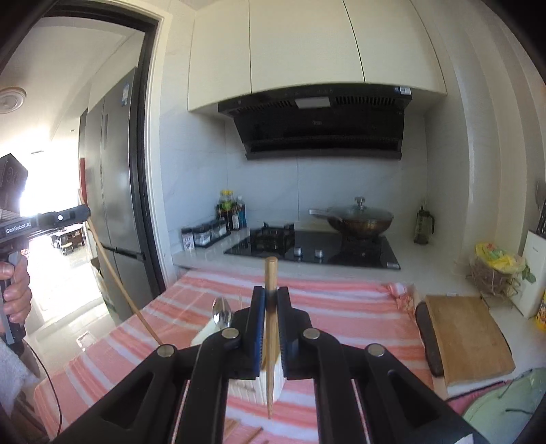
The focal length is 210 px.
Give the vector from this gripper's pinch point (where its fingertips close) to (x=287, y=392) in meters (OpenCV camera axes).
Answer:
(0.034, 0.275, 0.203)

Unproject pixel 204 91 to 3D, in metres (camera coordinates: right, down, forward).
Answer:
(-0.330, -0.736, 0.846)

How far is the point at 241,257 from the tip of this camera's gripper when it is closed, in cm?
76.4

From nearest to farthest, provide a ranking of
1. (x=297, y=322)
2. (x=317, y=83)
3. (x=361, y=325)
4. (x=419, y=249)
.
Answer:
(x=297, y=322) < (x=361, y=325) < (x=317, y=83) < (x=419, y=249)

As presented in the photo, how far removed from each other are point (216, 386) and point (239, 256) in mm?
849

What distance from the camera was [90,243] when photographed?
6.396 ft

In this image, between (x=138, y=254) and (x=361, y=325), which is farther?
(x=138, y=254)

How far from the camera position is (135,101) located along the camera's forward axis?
68.0 centimetres

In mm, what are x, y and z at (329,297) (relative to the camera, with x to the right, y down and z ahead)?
(194, 201, 641)

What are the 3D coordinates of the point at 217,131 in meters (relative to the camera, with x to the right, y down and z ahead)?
(-0.328, -0.663, 1.184)

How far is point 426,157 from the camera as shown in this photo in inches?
34.48

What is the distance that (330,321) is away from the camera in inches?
21.06

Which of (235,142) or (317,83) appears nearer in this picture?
(317,83)

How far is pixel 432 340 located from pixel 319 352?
1.595 ft

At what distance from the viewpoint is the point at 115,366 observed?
13.56 inches

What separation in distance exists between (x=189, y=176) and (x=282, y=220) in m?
0.623

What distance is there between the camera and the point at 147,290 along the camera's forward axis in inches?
40.52

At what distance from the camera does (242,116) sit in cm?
97.3

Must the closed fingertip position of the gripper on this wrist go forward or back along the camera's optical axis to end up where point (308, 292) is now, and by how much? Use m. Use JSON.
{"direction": "forward", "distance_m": 0.543}

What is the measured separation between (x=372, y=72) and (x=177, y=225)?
113.0 centimetres

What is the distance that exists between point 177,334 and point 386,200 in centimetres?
116.5

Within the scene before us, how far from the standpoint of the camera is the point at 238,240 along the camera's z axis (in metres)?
1.102

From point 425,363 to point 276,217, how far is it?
1.130 metres

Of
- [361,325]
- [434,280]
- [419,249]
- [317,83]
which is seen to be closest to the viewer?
[361,325]

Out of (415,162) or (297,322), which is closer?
(297,322)

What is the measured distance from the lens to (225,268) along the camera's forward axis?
2.671 feet

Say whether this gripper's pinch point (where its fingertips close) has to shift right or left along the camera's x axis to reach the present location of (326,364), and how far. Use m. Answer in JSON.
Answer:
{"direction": "right", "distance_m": 0.019}
